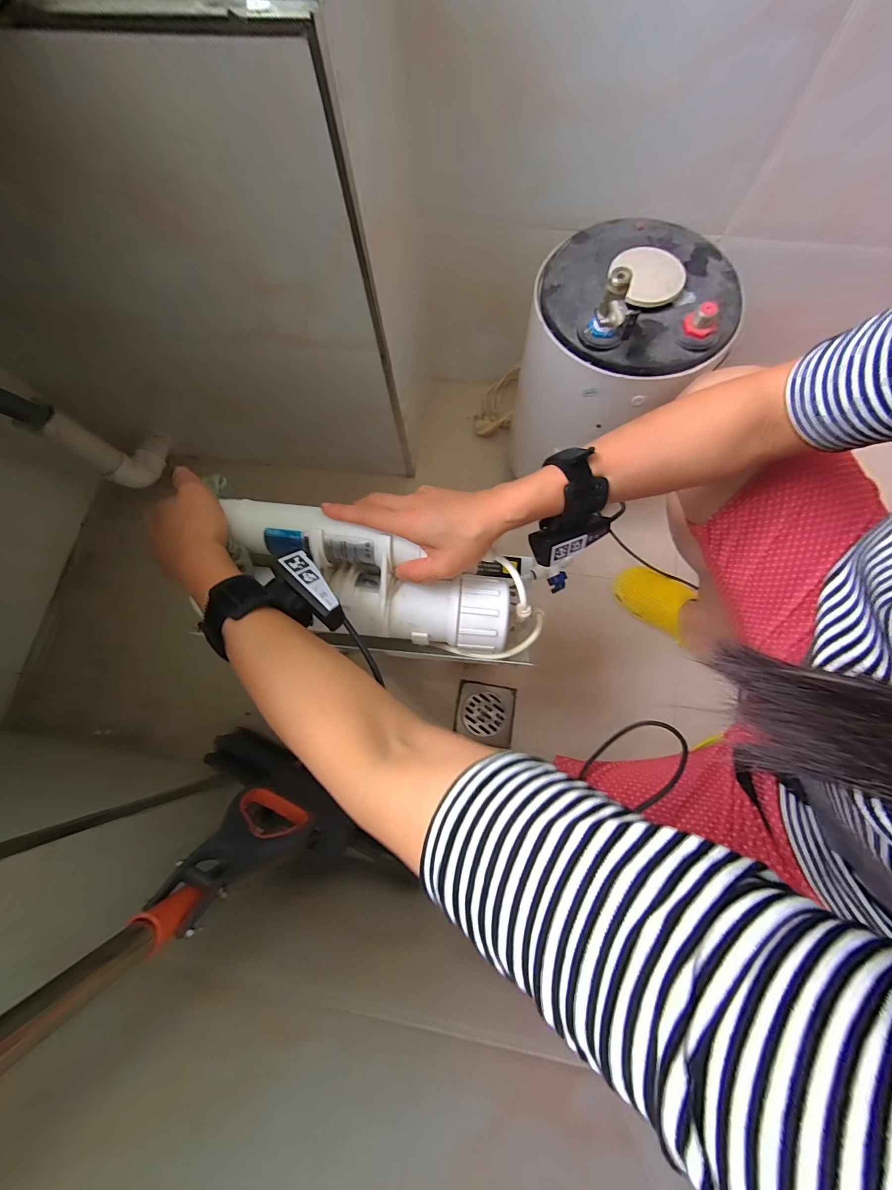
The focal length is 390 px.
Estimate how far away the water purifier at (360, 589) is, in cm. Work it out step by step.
Edges: (230, 548), (541, 628)
Real size ≈ 30.6 cm
Apparent size = √((541 - 230)² + (628 - 548)²) = 321 px
Distance from the camera = focal length · real size / apparent size = 390 · 30.6 / 321 = 37.2 cm
